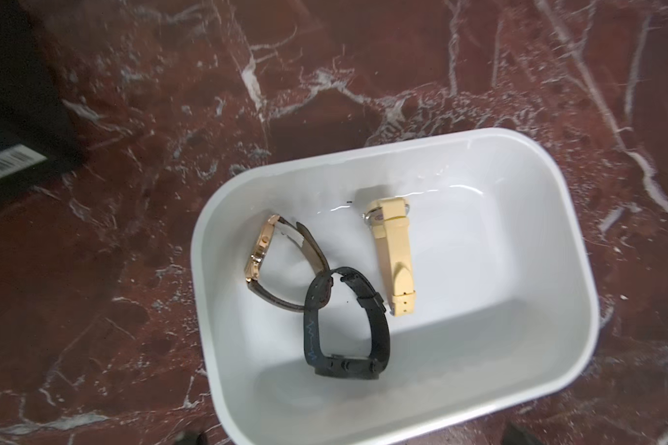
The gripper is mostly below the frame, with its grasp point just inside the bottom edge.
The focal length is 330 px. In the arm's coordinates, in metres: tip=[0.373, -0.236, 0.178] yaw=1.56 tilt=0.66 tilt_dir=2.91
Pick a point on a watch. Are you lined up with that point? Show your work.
Watch: at (340, 367)
Where the gripper would land, going straight down: (324, 374)
Offset right in the picture ≈ 0.009 m
Offset up in the picture ≈ 0.004 m
Picture right, in the arm's axes = (cos(yaw), sin(yaw)) = (cos(1.56), sin(1.56)) = (0.011, 1.000)
Picture up, in the arm's axes = (-sin(yaw), cos(yaw)) = (-1.000, 0.011)
Move = offset right × picture right + offset up × picture up = 0.009 × (0.011, 1.000) + 0.004 × (-1.000, 0.011) = (-0.004, 0.009) m
Target = tip + move = (0.373, -0.236) + (-0.004, 0.009) = (0.369, -0.227) m
Distance to move = √((-0.004)² + 0.009²) = 0.010 m
Lined up (within 0.02 m)? 0.010 < 0.02, so yes
